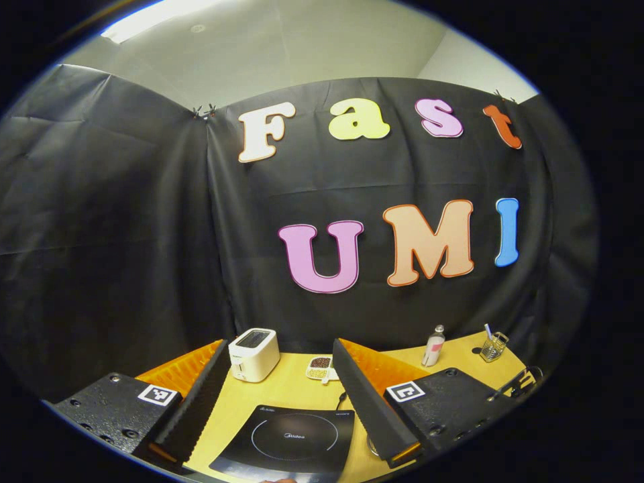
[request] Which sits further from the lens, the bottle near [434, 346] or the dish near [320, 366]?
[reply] the dish
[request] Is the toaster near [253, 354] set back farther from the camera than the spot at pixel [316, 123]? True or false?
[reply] false
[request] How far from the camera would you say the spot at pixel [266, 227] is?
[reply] 31.9in
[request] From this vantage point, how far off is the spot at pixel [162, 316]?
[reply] 20.2in
